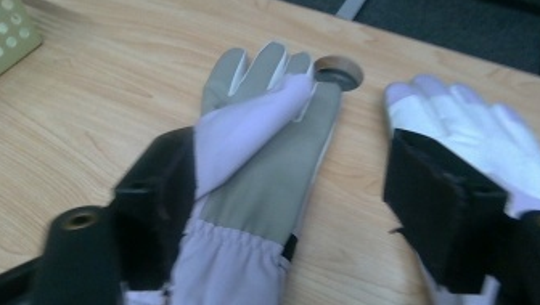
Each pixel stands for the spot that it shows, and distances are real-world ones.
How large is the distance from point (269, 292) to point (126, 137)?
0.171 m

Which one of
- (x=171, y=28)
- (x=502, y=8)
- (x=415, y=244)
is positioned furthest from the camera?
(x=502, y=8)

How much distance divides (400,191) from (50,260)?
0.254 feet

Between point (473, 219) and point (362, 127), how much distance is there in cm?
23.7

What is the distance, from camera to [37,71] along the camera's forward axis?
317mm

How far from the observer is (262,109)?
0.240 meters

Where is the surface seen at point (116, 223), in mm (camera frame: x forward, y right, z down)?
(68, -30, 14)

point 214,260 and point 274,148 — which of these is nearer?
point 214,260

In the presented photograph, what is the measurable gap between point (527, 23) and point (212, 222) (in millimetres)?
1699

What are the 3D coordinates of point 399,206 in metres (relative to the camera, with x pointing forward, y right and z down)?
(0.092, 0.033, 0.014)

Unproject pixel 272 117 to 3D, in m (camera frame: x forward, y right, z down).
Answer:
(0.240, 0.001, -0.024)

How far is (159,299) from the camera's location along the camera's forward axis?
18.8 centimetres

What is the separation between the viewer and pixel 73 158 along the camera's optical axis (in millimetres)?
268

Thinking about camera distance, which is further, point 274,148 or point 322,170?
point 322,170

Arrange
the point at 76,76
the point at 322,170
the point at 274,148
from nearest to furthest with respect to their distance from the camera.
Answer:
the point at 274,148 < the point at 322,170 < the point at 76,76

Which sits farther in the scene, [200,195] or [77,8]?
[77,8]

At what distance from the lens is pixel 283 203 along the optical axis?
228 mm

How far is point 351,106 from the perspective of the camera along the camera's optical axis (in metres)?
0.312

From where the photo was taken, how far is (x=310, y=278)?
0.751ft

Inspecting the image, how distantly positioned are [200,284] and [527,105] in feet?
1.066

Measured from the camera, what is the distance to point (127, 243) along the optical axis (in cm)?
7.1

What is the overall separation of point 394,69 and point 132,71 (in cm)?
25.3

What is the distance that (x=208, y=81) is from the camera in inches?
11.56
